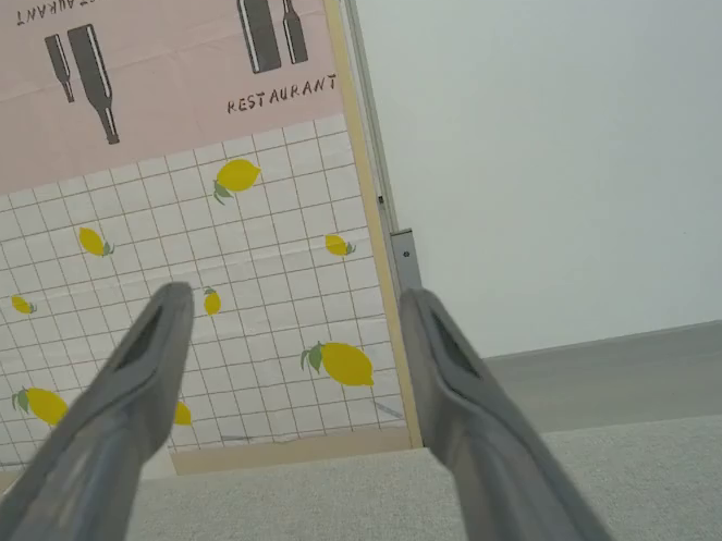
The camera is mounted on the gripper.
How far does the surface at (x=330, y=229) lie from the point of view of this shot?
Answer:
The surface at (x=330, y=229) sits 86 centimetres from the camera.
How far does the surface at (x=375, y=15) lie from the point of view of this shot?
Answer:
The surface at (x=375, y=15) sits 92 centimetres from the camera.
How far does the surface at (x=73, y=157) lie from the point of view of this shot?
Answer:
The surface at (x=73, y=157) sits 82 centimetres from the camera.
How far does the surface at (x=257, y=244) lie from the point of view of this shot?
Answer:
The surface at (x=257, y=244) sits 87 centimetres from the camera.
How far does the surface at (x=672, y=457) lie from the point of view of this shot?
Answer:
The surface at (x=672, y=457) sits 39 centimetres from the camera.
How far does the surface at (x=110, y=54) lie from the point of view of this shot?
Answer:
The surface at (x=110, y=54) sits 78 centimetres from the camera.
